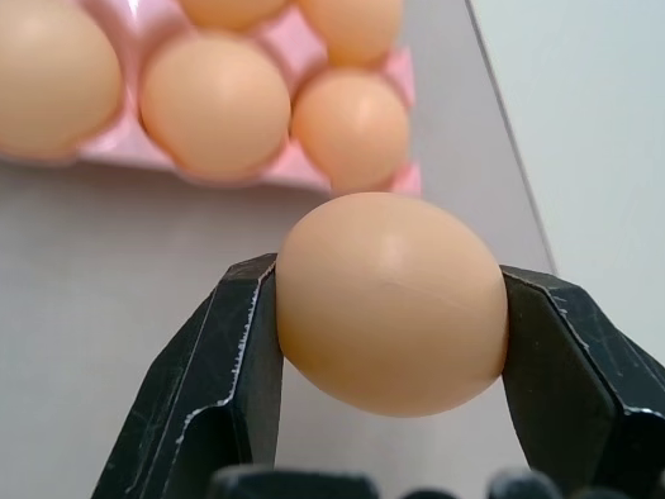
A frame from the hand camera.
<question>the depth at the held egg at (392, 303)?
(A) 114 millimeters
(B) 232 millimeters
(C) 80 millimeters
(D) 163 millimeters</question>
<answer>(C) 80 millimeters</answer>
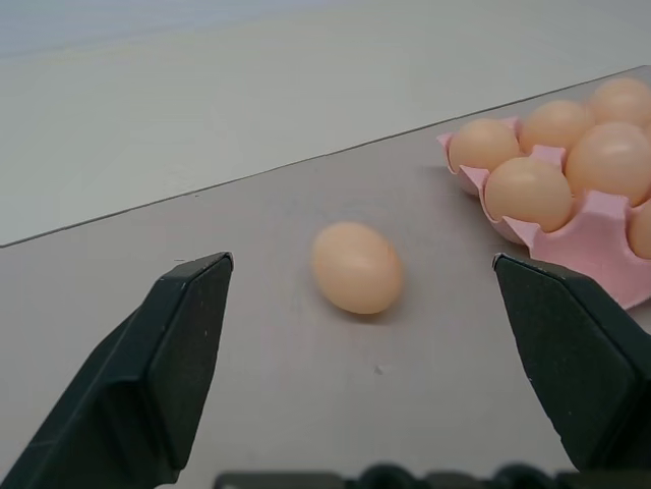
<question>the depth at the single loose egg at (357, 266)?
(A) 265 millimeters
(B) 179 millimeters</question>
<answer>(B) 179 millimeters</answer>
